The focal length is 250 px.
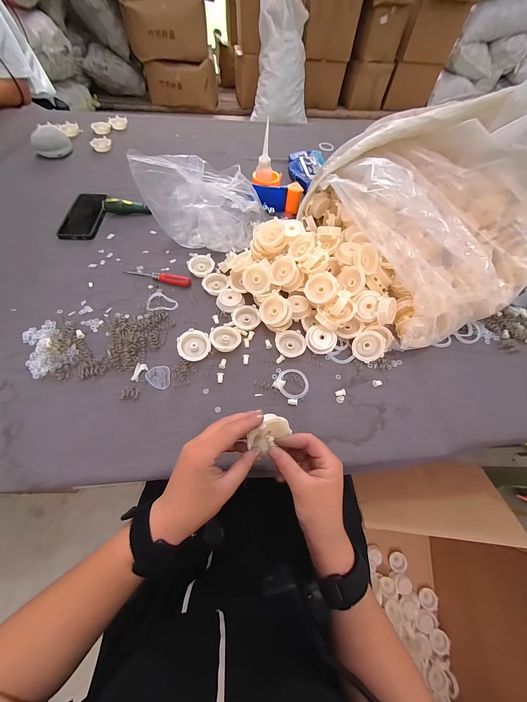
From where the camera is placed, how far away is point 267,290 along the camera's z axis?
0.47m

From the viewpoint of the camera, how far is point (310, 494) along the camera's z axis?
0.25 metres

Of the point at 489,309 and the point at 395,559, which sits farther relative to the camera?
the point at 395,559

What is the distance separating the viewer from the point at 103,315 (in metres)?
0.46

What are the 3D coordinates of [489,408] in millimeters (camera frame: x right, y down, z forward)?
(379, 96, 413)

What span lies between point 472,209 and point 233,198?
0.46m

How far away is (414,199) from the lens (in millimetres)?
397

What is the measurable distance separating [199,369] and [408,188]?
1.468ft

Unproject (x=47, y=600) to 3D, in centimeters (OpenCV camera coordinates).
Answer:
(-19.0, 21.9, 21.6)

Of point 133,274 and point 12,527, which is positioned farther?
point 12,527

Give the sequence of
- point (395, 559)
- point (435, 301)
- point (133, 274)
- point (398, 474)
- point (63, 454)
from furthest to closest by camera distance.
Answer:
point (395, 559), point (398, 474), point (133, 274), point (435, 301), point (63, 454)

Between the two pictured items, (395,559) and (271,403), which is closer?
(271,403)

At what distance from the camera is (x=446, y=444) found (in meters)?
0.39

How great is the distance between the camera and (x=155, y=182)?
475 millimetres

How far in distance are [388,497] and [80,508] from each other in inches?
40.77

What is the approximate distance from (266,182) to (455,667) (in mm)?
1460

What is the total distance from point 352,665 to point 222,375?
34.6cm

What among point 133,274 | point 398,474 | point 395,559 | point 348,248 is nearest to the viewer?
point 348,248

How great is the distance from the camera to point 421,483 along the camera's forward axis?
0.61 metres

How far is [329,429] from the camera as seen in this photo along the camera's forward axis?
0.38 m

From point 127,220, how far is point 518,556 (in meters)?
1.19

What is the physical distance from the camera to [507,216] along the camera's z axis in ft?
1.47

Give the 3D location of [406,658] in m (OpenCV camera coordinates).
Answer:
(0.136, 0.293, 0.234)
